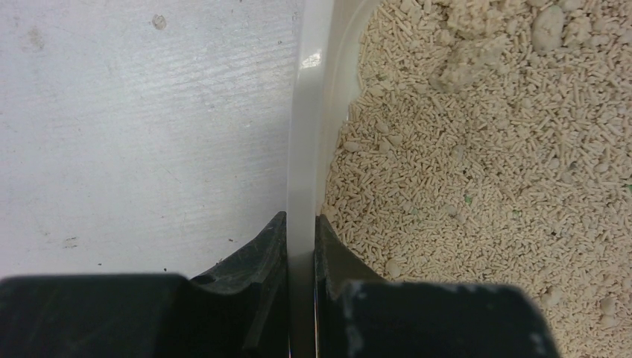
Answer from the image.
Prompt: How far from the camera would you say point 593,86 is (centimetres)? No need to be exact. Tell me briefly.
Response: Approximately 17 centimetres.

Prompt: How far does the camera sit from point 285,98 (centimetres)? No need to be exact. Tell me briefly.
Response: Close to 17 centimetres.

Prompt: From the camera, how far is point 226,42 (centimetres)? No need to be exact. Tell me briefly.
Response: 16 centimetres or so.

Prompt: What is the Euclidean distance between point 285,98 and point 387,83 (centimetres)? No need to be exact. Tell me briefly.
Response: Approximately 5 centimetres.

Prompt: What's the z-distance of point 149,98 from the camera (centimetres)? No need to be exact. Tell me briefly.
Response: Maybe 16 centimetres.

